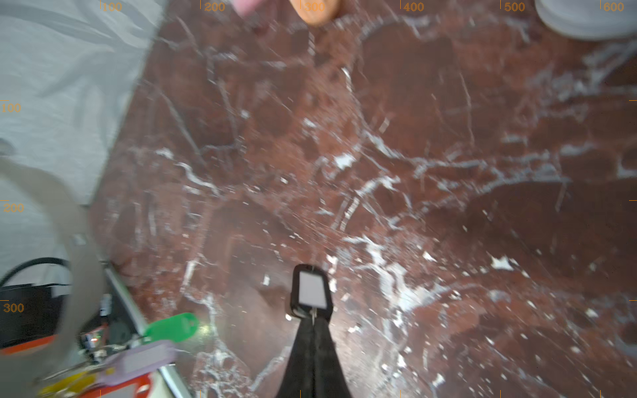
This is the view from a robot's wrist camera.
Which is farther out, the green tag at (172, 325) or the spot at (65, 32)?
the spot at (65, 32)

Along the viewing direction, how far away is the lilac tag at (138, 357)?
18.1cm

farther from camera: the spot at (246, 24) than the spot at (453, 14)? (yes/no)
yes

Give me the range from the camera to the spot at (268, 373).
24.8cm

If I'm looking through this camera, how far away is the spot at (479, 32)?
20.3cm

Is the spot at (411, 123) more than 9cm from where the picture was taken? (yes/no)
yes

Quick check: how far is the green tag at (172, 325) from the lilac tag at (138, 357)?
3.9cm

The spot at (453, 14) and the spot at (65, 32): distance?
69.9cm

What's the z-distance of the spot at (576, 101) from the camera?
16.7cm

